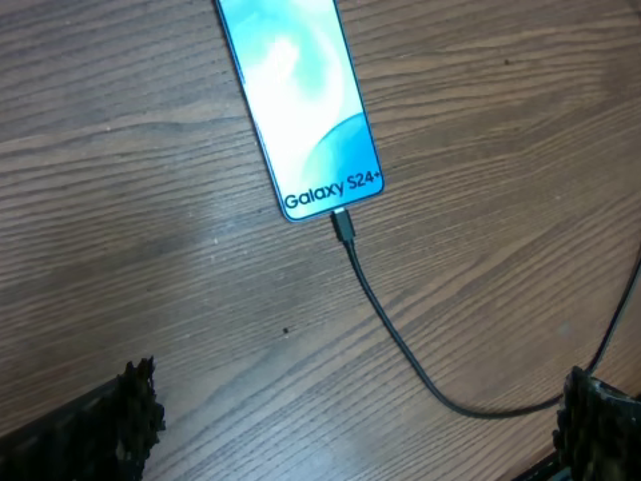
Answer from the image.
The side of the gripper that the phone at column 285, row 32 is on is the left.
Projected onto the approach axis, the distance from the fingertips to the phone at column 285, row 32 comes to 9.1 in.
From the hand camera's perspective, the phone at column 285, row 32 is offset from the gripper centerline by 2.8 in up.
